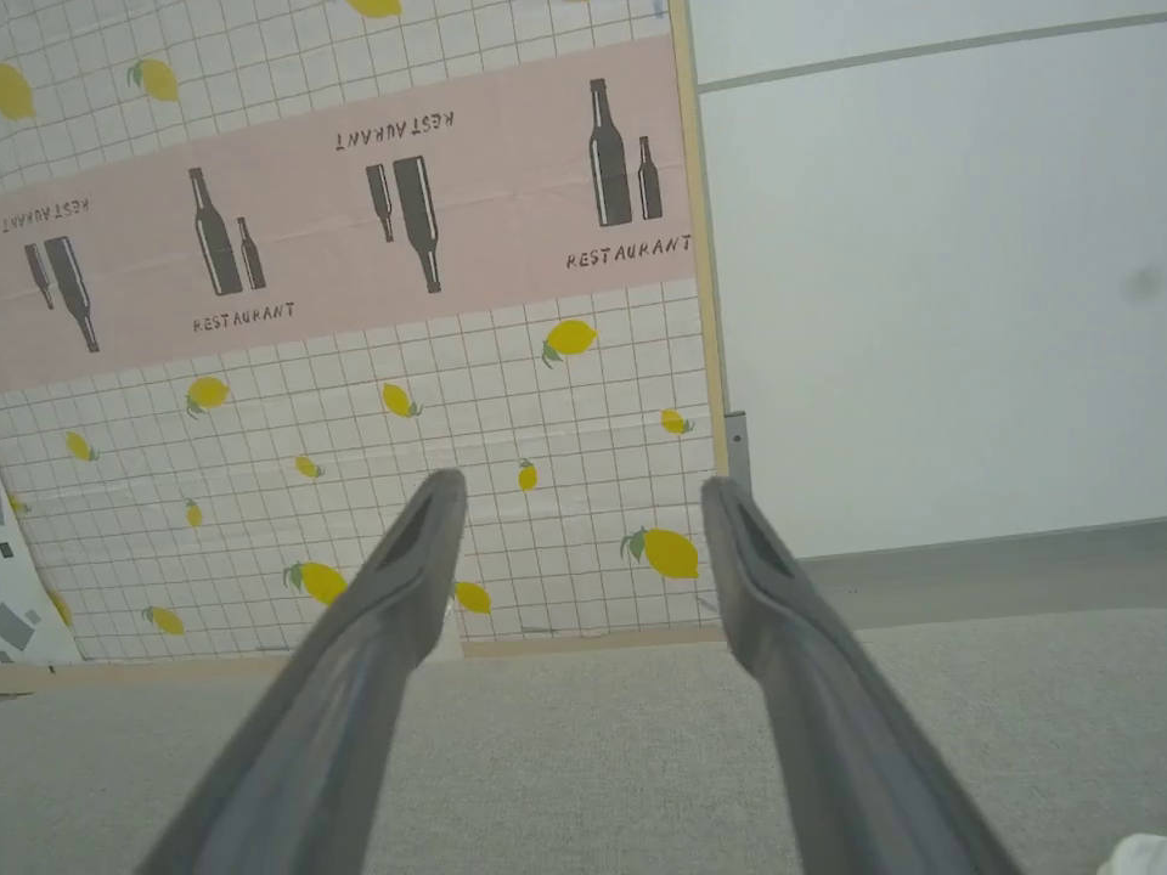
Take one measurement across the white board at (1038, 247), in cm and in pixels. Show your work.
Actual size ≈ 72.6 cm
Edges: (1015, 44), (1071, 526)
Size in pixels = √((1071 − 1015)² + (526 − 44)²) = 485 px
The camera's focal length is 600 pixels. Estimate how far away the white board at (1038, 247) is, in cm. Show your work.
Depth = focal length × actual size ÷ size in pixels = 600 × 72.6 ÷ 485 = 89.8 cm
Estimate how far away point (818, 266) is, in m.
0.89
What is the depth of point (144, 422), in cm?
93.0
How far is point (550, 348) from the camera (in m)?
0.81
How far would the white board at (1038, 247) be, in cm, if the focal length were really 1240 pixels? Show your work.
Depth = focal length × actual size ÷ size in pixels = 1240 × 72.6 ÷ 485 = 185.6 cm
